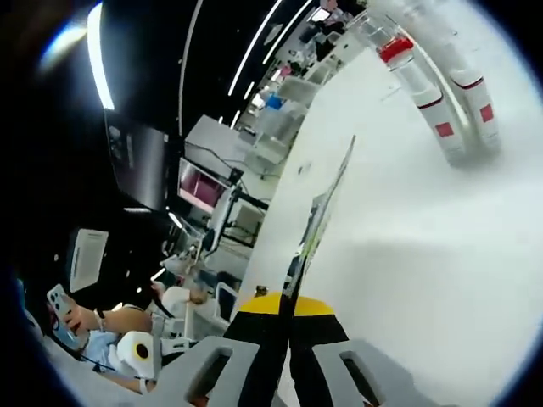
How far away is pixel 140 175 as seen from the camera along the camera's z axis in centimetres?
59.8

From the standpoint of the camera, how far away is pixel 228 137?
418.0 centimetres

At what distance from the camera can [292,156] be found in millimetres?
650

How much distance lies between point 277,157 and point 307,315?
361.5 centimetres

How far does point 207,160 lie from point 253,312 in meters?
4.872

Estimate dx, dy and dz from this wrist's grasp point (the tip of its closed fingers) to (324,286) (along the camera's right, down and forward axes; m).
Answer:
(0.045, 0.046, 0.100)

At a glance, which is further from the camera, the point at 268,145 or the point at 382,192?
the point at 268,145

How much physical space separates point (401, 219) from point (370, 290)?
0.278ft

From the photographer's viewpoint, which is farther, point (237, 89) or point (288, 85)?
point (237, 89)

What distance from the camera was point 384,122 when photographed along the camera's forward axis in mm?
251

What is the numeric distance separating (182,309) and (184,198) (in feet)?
3.115

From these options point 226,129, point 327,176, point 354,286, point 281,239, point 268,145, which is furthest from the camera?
point 226,129

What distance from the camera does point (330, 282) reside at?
0.221 metres

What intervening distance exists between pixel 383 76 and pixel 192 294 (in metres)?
1.693

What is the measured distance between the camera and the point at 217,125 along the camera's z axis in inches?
163.37

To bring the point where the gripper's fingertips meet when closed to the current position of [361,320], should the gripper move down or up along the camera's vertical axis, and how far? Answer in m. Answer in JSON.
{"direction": "down", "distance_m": 0.059}

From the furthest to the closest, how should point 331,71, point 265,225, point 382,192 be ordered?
point 331,71, point 265,225, point 382,192

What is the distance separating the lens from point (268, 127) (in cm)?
251.1

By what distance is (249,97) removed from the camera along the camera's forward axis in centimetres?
451.8

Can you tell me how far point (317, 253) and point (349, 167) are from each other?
162 millimetres

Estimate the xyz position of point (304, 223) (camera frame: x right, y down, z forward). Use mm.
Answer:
(42, 22, 357)

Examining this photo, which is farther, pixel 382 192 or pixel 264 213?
pixel 264 213

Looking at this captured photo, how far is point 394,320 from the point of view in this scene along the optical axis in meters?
0.120

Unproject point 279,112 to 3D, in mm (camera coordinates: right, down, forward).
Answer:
(-55, -1525, 2429)

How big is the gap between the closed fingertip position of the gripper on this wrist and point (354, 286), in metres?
0.096

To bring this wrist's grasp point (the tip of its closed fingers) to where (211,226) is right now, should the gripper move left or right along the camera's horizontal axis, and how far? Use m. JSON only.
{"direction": "left", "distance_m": 0.305}

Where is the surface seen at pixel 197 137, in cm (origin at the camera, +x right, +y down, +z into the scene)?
(-221.4, -192.7, 395.7)
